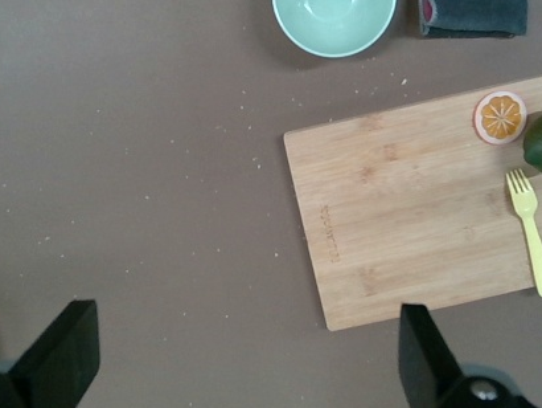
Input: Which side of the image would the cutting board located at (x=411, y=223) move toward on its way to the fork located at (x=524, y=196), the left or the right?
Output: Right.
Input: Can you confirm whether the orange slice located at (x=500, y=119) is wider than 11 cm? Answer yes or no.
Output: No.
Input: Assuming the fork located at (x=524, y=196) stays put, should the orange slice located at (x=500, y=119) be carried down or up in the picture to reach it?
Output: Down.
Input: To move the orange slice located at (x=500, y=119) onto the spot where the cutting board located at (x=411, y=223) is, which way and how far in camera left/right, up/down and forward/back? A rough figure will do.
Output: 9 cm left; 11 cm down; 2 cm forward.
